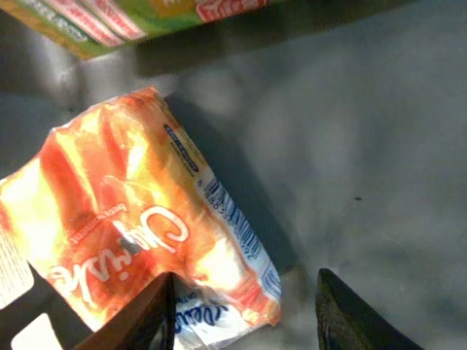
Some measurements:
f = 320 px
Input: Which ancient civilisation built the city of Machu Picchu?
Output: Machu Picchu was built by the Inca civilisation.
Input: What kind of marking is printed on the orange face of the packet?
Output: White, curving lettering.
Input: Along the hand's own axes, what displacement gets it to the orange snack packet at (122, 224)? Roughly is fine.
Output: The orange snack packet at (122, 224) is 30 mm to the left, 27 mm up and 6 mm back.
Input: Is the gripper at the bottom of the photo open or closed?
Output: The gripper is open, with a gap between its two dark fingers.
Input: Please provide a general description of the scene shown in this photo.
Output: A shiny orange packet lies on a dark grey surface, with dark gripper fingers visible at the bottom edge. Part of a yellow, green and red item appears along the top, and two pale, rounded pieces are partly visible at the lower left.
